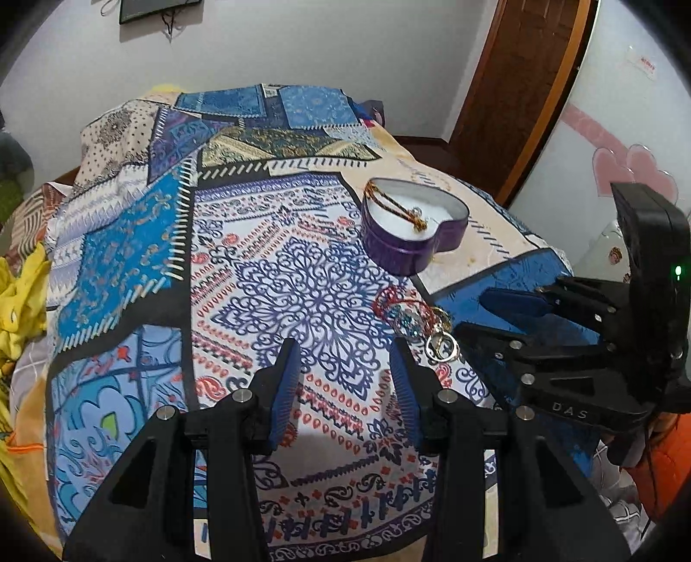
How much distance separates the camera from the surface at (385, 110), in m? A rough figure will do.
1.56 metres
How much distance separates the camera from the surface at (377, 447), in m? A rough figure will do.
0.12 metres
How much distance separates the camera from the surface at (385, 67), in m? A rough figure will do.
1.27 metres
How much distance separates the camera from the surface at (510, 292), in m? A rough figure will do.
0.17 metres
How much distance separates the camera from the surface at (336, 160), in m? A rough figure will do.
0.32 metres
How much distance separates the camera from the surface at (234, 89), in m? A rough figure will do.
0.62 metres
